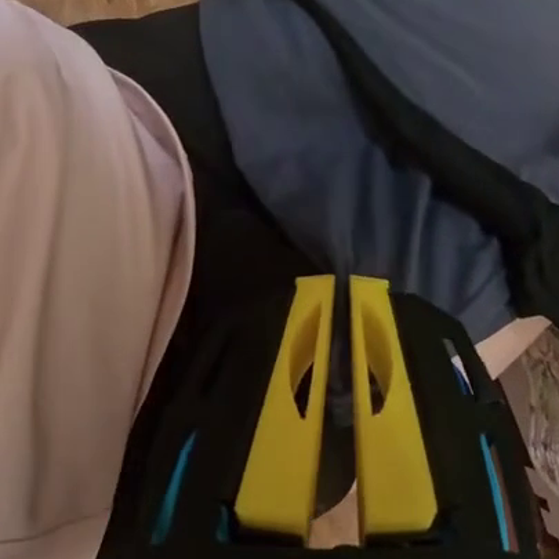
What's the 3D distance pixel column 428, row 140 to pixel column 369, row 189? Write numbers in words.
two inches
Less than 3 inches from the camera: is that where pixel column 72, row 348 is? (yes/no)
no
i need the depth for pixel column 369, row 189
Write numbers in words.
nine inches
Is pixel column 50, row 424 nearer the camera than pixel column 329, row 200 is? (yes/no)
yes
Camera-to-pixel column 558, row 453 range? Write numbers in words.
seventeen inches
Please determine how far apart pixel column 558, row 453 and pixel column 50, row 424 are. Write numbers in words.
twenty-four inches
